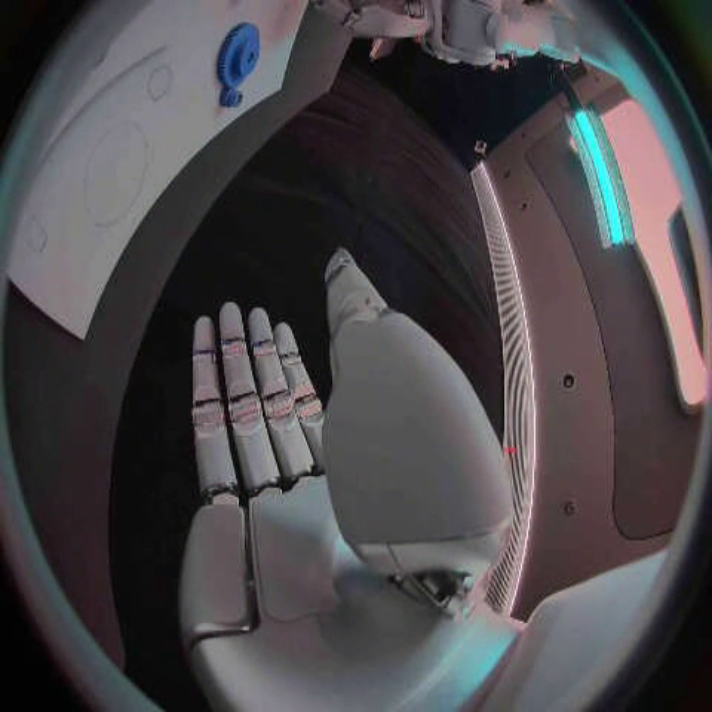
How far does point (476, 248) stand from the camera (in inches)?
58.23

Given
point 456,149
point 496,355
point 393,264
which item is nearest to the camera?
point 393,264

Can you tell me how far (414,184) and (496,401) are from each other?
136.7cm

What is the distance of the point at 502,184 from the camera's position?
1.53m

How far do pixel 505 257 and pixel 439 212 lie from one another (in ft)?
2.78

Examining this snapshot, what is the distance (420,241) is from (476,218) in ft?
3.98

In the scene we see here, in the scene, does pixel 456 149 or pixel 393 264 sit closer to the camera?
pixel 393 264

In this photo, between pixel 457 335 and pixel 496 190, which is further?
pixel 496 190

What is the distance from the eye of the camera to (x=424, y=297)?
39.38 inches

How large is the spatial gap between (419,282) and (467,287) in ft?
1.77

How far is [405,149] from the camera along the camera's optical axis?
1.26 m

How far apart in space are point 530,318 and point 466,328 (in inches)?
28.95

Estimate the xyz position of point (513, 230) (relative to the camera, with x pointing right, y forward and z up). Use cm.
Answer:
(156.6, 141.7, 95.6)

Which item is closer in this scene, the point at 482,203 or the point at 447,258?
the point at 447,258

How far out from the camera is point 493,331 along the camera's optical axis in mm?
1350

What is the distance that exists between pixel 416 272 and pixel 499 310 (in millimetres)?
1093

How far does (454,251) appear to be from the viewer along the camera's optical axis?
4.125ft

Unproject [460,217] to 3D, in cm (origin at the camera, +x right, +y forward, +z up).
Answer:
(94.9, 144.3, 95.6)

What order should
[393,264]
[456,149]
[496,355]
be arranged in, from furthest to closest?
1. [456,149]
2. [496,355]
3. [393,264]

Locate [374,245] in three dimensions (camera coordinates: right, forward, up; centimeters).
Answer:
(10.9, 89.3, 41.2)

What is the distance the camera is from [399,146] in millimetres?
1230

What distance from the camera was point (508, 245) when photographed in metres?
1.48

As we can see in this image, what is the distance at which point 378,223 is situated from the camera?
93.6 centimetres
